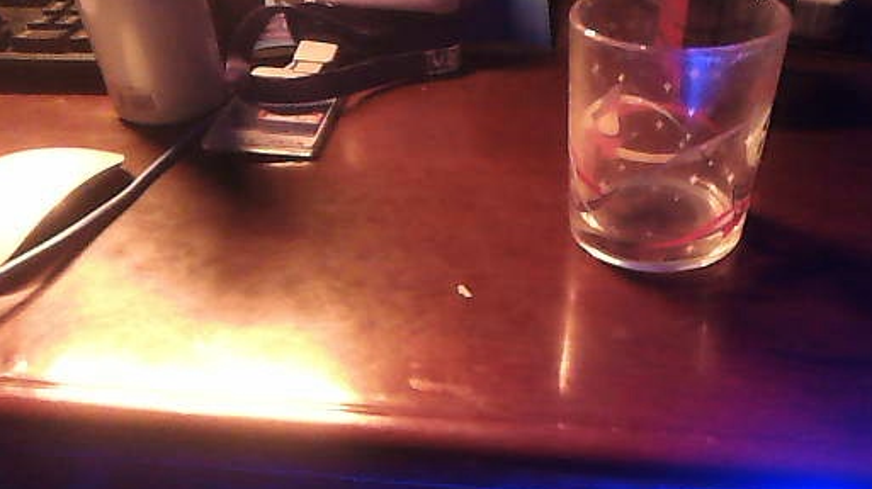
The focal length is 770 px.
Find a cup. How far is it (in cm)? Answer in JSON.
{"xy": [673, 58], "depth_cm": 25.8}
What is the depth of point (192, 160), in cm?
40.8
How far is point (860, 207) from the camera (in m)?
0.35
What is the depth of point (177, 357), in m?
0.29
